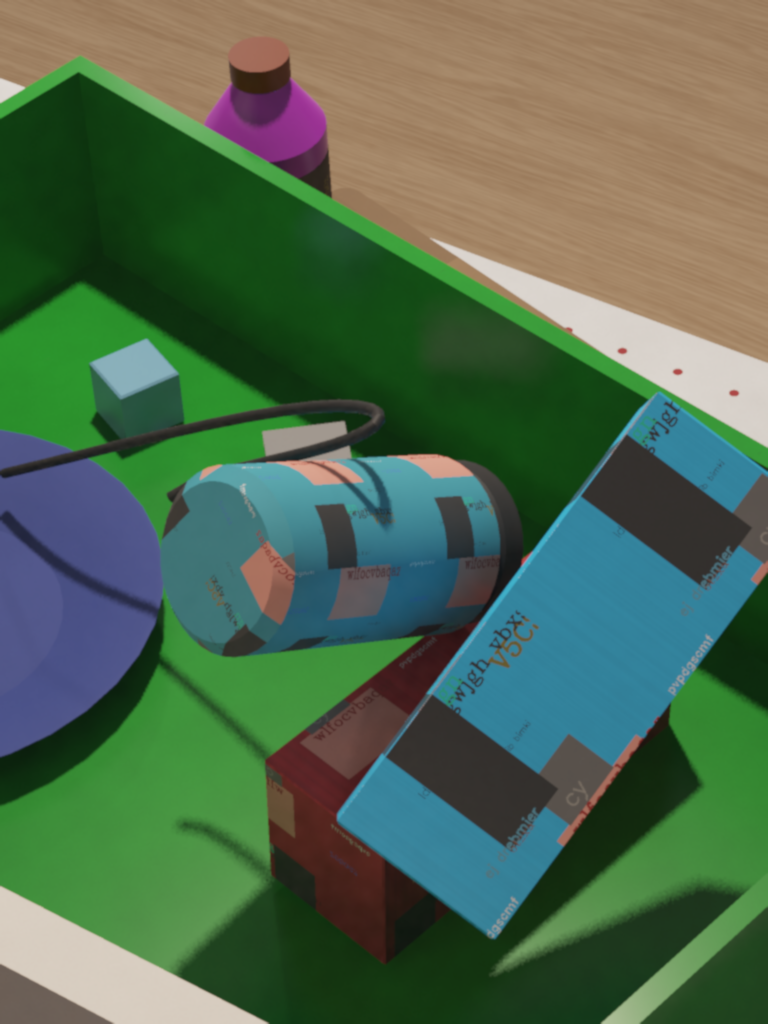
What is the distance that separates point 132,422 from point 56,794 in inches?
8.98

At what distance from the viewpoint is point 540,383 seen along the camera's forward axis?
139.5cm

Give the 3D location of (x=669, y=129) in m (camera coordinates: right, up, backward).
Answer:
(0.272, 0.365, -2.942)

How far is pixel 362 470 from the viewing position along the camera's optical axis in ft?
4.036

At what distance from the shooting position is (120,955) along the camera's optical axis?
78.8 cm

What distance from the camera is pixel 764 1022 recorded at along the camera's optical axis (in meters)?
1.188

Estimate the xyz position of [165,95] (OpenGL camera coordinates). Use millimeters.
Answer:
(-214, 408, -3020)

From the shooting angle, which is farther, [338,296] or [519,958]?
[338,296]

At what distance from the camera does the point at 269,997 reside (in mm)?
1263

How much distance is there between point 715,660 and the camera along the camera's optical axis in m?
1.389

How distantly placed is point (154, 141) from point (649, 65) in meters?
1.562

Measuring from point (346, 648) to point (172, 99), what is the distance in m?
1.686

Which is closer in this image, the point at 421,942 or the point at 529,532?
the point at 421,942

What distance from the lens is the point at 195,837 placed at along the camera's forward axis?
1.327 meters

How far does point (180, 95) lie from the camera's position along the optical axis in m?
3.019

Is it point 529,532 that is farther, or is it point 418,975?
point 529,532

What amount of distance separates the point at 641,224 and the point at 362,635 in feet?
5.441

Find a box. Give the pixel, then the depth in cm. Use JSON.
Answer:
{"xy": [569, 667], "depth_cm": 115.6}

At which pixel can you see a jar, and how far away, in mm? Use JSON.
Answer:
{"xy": [337, 551], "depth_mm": 1191}
